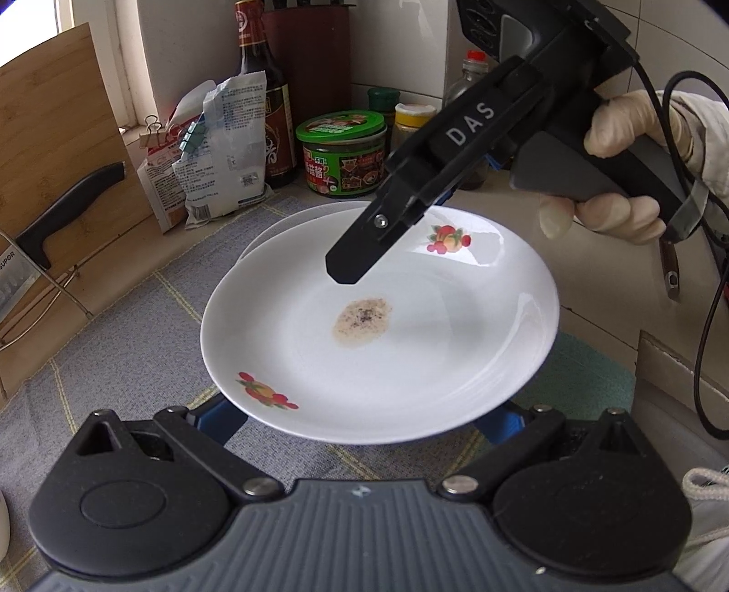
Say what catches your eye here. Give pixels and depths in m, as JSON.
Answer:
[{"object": "white plate", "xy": [410, 364], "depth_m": 0.150}]

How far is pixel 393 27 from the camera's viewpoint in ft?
1.030

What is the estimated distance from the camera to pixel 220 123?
295 mm

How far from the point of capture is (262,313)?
17.0cm

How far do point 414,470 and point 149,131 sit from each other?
0.415 m

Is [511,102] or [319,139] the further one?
[319,139]

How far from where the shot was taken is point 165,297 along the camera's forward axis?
27.3cm

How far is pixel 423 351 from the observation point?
0.507 feet

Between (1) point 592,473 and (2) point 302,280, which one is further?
(2) point 302,280

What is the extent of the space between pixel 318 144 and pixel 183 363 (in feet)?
0.825

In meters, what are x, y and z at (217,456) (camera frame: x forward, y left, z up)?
(0.069, 0.034, -0.036)

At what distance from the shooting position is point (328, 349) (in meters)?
0.160

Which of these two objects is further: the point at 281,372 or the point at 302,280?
the point at 302,280

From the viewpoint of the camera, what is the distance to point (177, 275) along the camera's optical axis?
291 mm

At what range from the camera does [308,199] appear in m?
0.375

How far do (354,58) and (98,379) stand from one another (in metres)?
0.482

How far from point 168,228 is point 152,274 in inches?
3.13

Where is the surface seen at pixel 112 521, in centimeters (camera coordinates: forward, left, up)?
(4.0, 4.5, -4.0)
